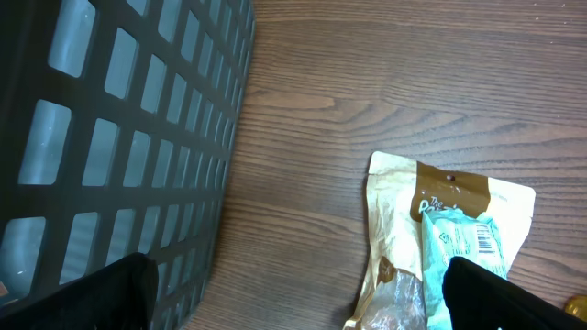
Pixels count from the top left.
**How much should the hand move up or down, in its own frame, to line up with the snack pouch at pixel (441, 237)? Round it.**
3 in down

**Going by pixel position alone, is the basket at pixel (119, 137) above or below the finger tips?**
Above

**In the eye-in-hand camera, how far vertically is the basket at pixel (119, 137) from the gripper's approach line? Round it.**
1 in up

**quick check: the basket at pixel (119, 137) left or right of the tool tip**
Left

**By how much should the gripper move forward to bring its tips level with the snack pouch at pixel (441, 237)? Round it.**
5 in

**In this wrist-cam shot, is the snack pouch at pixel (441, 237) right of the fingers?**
Yes

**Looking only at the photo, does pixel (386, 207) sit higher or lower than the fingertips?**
Higher

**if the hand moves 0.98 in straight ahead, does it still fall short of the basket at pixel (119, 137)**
Yes

